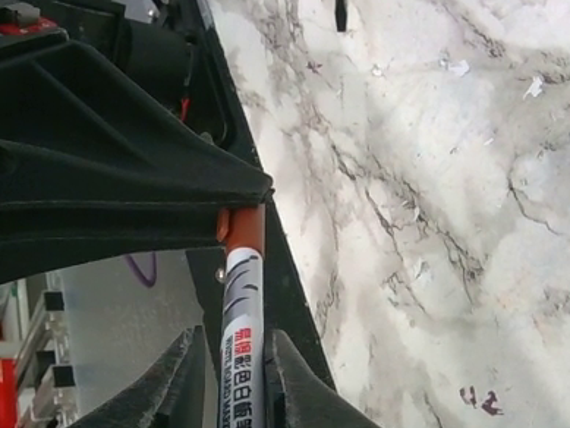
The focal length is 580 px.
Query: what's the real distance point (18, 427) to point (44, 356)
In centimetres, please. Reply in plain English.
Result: The straight-line distance between point (18, 427) and point (44, 356) is 19.1 cm.
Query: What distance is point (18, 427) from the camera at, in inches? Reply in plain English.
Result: Along the camera's viewing axis, point (18, 427) is 36.1 in out.
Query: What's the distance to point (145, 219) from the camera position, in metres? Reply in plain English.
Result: The z-distance from the camera to point (145, 219) is 0.169 m.
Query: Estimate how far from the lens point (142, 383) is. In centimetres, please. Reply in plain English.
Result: Seen from the camera, point (142, 383) lies at a depth of 10.4 cm.
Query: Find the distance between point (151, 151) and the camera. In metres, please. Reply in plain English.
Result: The range from the camera to point (151, 151) is 0.174 m.
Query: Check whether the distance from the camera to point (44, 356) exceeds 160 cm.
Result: No
